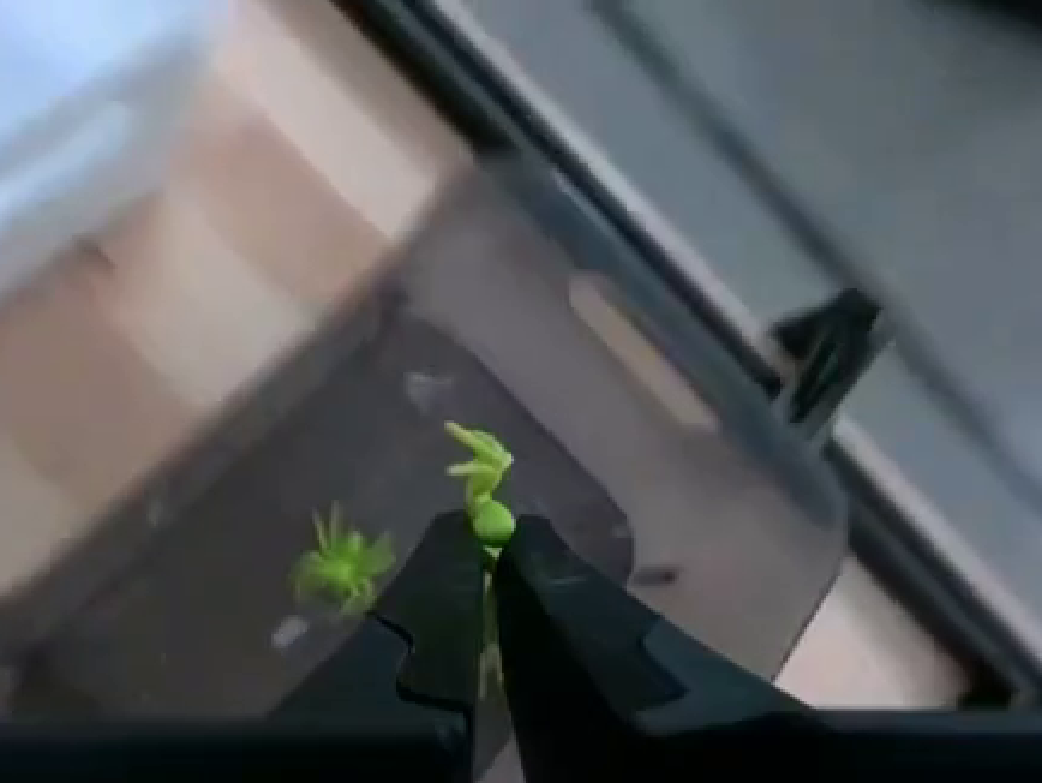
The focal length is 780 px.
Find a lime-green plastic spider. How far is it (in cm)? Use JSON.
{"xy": [334, 575], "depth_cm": 23.3}
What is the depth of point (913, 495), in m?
0.295
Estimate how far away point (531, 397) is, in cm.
26.9
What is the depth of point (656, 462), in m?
0.277
